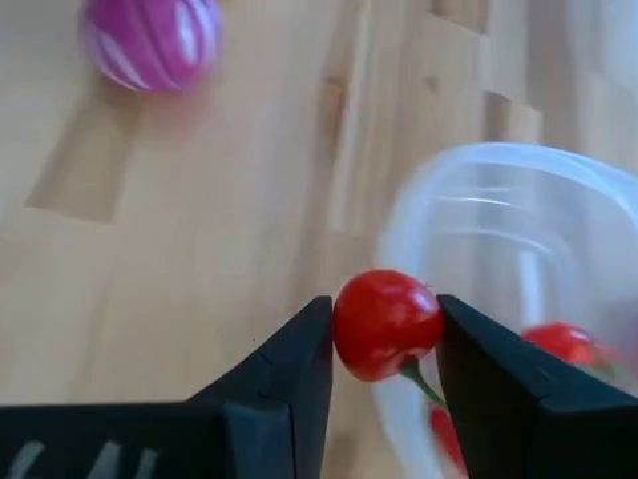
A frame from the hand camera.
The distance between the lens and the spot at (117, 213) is 18.5 centimeters.
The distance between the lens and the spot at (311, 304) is 10.1 centimeters.
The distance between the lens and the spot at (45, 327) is 17.0 centimeters.
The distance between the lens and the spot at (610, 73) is 30.4 centimeters.
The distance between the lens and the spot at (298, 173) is 21.3 centimeters.
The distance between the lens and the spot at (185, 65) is 17.9 centimeters.
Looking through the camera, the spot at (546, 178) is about 26.2 centimeters away.
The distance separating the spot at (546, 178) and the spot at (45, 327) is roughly 27.4 centimeters.
